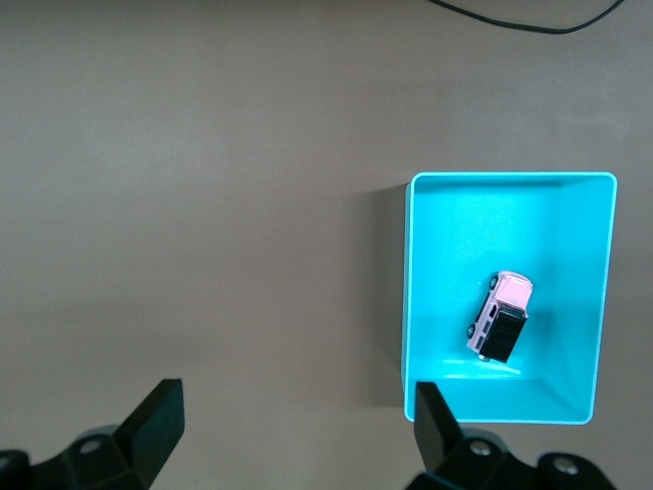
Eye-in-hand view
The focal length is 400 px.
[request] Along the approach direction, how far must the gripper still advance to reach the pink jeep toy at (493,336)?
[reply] It's 359 millimeters.
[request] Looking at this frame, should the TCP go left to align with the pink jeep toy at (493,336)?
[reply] No.
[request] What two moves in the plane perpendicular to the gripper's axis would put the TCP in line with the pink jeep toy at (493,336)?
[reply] Go 237 millimeters to the right and 105 millimeters down.
